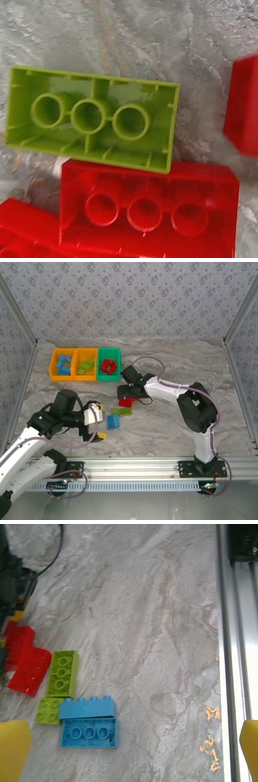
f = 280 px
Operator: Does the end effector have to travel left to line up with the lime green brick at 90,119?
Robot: yep
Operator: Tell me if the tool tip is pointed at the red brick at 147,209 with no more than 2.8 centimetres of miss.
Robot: yep
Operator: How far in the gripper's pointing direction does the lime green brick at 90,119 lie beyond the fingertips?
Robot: 2.8 centimetres
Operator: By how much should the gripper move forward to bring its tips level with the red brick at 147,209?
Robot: 0.6 centimetres
